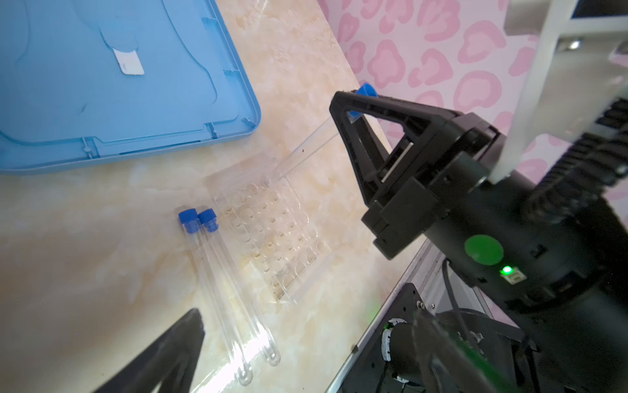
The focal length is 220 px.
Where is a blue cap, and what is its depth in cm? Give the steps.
Position in the image: (188, 217)
Opposite edges: (186, 210), (192, 233)
Size in the image = √((192 - 186)² + (233 - 210)²) = 24 px
True size ≈ 2.2 cm
Depth = focal length · true size / size in the image = 220 · 2.2 / 24 = 20.2 cm
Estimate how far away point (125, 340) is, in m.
0.170
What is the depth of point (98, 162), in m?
0.185
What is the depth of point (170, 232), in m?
0.208
